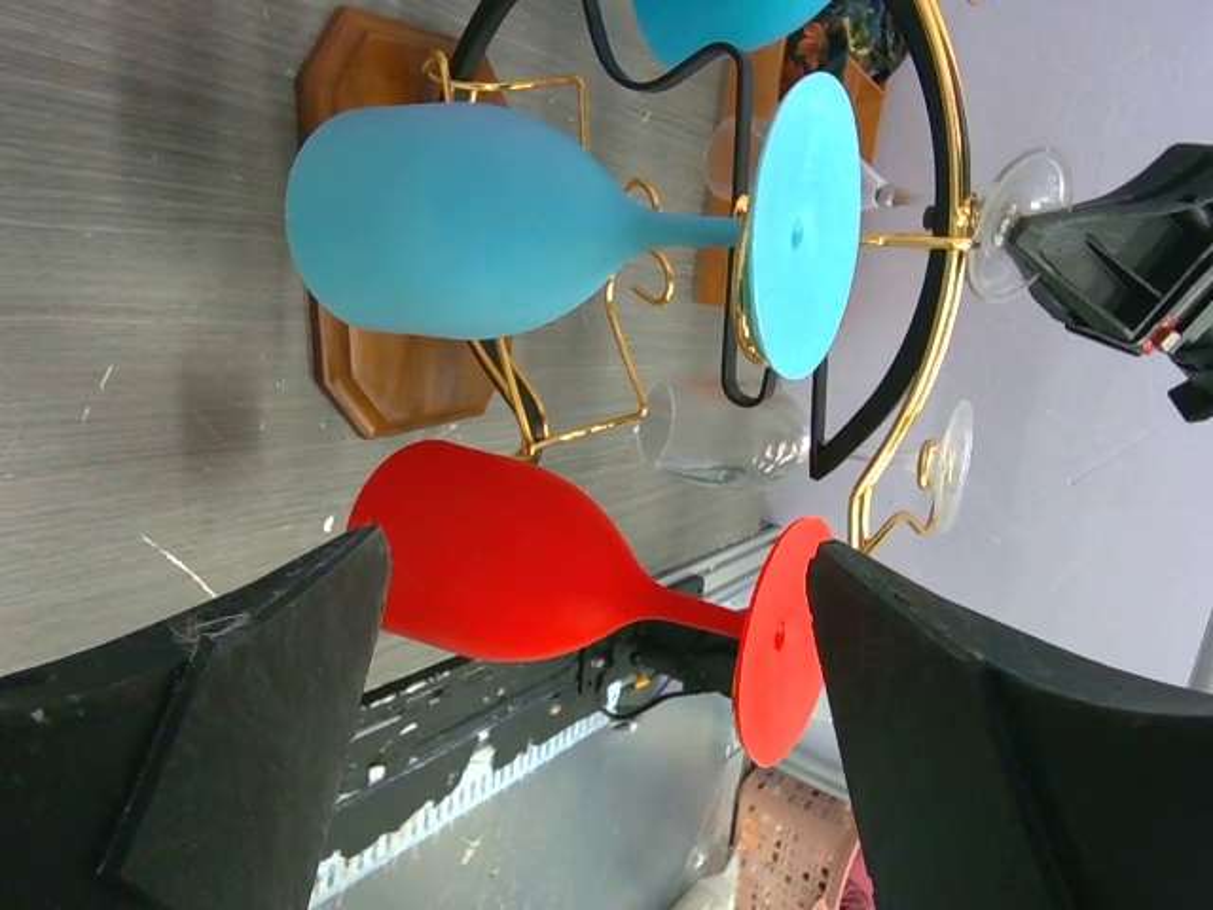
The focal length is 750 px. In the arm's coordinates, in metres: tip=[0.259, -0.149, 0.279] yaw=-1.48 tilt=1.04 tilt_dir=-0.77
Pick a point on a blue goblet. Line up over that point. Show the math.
Blue goblet: pixel (668, 38)
Going straight down, the gripper lands at: (89, 382)
Gap right in the picture ~ 0.255 m
Gap up in the picture ~ 0.163 m
Picture right, in the arm's axes = (cos(yaw), sin(yaw)) = (cos(-1.48), sin(-1.48)) = (0.091, -0.996)
Picture up, in the arm's axes = (-sin(yaw), cos(yaw)) = (0.996, 0.091)
Move = gap right * picture right + gap up * picture up = 0.255 * (0.091, -0.996) + 0.163 * (0.996, 0.091) = (0.186, -0.239) m
New position = tip + move = (0.259, -0.149) + (0.186, -0.239) = (0.445, -0.388) m
Length of the move = sqrt(0.186**2 + (-0.239)**2) = 0.303 m
Lined up already (within 0.02 m)? 0.303 >= 0.02, so no
